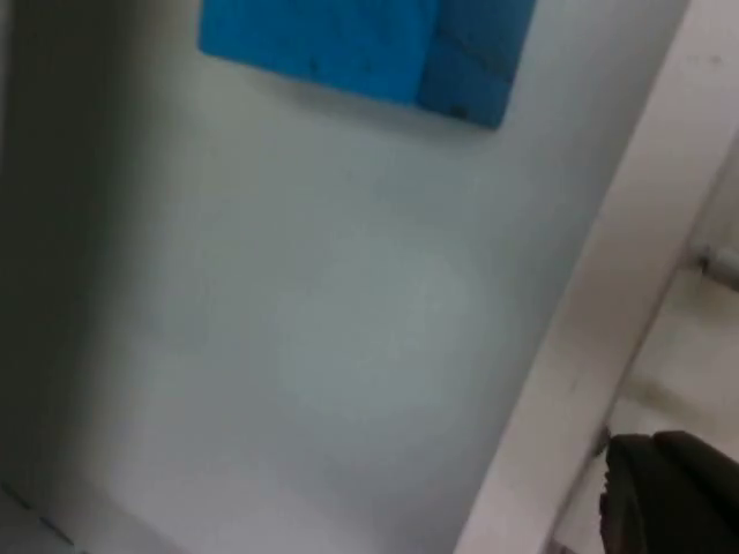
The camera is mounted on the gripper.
**Question:** Relative to the camera, is the spot at x=285, y=511 nearer than the spot at x=427, y=196?
1) No
2) Yes
**Answer:** 1)

**Question:** For the log: distance between the spot at x=285, y=511 and the spot at x=622, y=39?
1) 0.318 m
2) 0.174 m
**Answer:** 2)

**Question:** Of the spot at x=299, y=462 and the spot at x=677, y=469, which is a longer way from the camera?
1) the spot at x=299, y=462
2) the spot at x=677, y=469
**Answer:** 1)

**Question:** Tell me how far into the scene the spot at x=289, y=469 sits, measured from the camera.
1) 0.167 m
2) 0.235 m
3) 0.118 m
4) 0.332 m
**Answer:** 2)

**Question:** Which of the spot at x=364, y=118 and the spot at x=622, y=39 is the camera farther from?
1) the spot at x=364, y=118
2) the spot at x=622, y=39
**Answer:** 1)

**Question:** If you stretched a string from the spot at x=299, y=462 straight to the spot at x=677, y=469, how long would it be?
1) 0.057 m
2) 0.150 m
3) 0.093 m
4) 0.035 m
**Answer:** 2)

